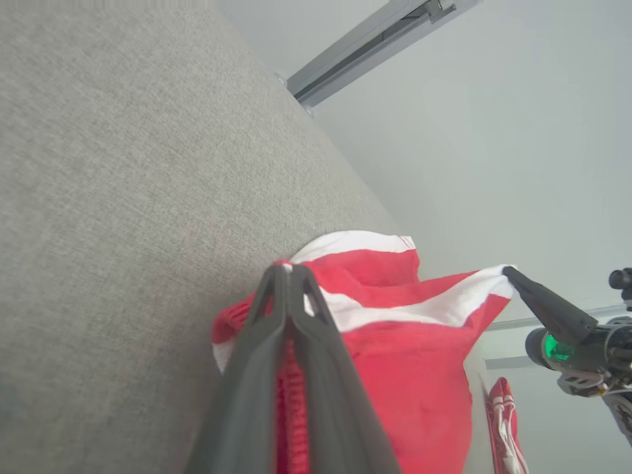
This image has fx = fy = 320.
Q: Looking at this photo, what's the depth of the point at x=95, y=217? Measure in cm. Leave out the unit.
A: 10.9
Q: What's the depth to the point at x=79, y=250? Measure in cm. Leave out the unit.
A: 10.3
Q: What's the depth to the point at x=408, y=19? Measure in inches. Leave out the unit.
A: 17.7
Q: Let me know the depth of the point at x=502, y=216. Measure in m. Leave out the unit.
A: 0.730
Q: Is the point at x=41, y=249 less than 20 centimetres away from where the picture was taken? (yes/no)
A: yes
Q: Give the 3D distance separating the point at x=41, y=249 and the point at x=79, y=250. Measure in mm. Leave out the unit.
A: 11
